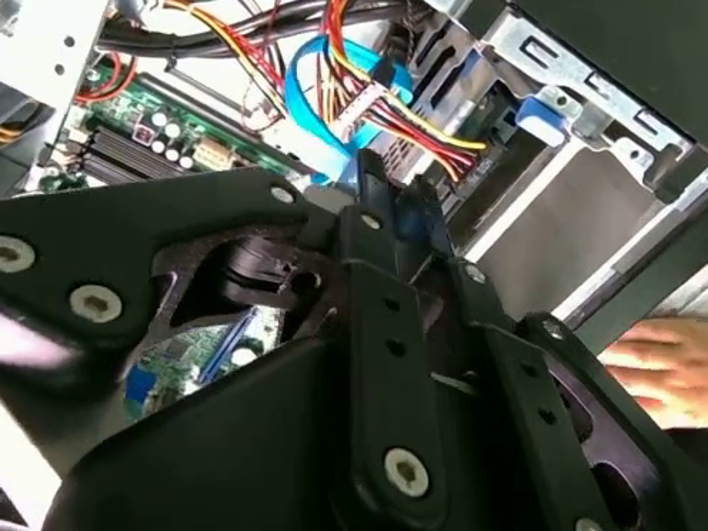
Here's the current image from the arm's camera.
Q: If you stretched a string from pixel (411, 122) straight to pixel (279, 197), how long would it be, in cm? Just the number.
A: 8.9
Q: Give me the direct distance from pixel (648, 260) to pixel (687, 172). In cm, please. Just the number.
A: 3.5
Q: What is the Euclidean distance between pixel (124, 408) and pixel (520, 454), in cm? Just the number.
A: 5.3
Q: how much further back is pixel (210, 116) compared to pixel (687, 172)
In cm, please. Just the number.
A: 14.6
